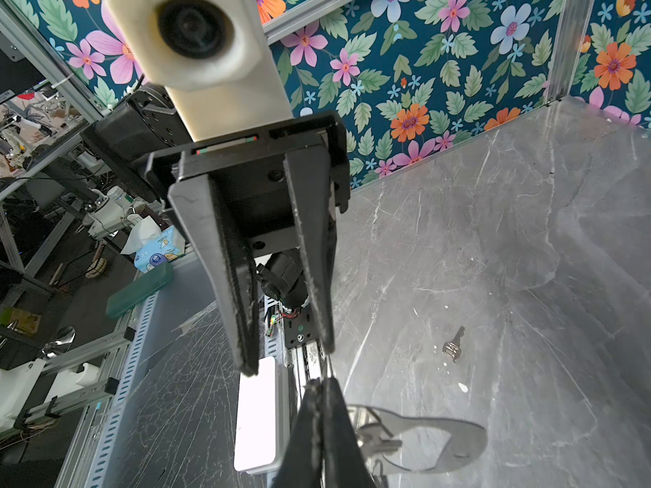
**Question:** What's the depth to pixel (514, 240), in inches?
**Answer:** 19.9 inches from the camera.

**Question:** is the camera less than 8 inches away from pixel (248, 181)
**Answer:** Yep

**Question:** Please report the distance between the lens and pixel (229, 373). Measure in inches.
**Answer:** Depth: 21.6 inches.

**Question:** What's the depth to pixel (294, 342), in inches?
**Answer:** About 21.0 inches from the camera.

